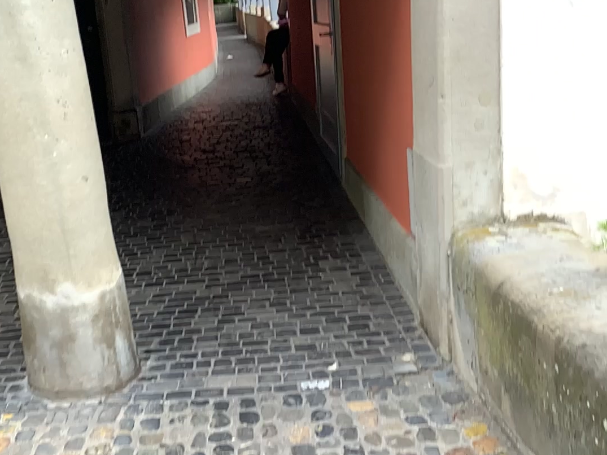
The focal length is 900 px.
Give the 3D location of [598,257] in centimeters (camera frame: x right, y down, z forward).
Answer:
(101, 11, 319)

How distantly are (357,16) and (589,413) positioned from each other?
3315mm

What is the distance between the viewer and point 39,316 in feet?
10.9

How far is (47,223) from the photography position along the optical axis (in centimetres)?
324

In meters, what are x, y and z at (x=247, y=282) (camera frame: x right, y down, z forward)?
(-0.31, 0.30, 4.86)

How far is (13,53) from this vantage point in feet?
10.2

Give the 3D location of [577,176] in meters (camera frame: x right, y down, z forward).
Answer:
(0.99, -0.18, 3.37)

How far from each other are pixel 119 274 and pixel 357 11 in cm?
231

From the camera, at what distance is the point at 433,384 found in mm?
3552

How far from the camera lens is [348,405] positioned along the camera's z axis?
3430 mm

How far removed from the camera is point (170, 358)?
394 centimetres

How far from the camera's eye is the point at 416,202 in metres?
3.68

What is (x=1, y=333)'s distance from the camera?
431cm

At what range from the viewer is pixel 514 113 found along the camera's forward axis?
130 inches
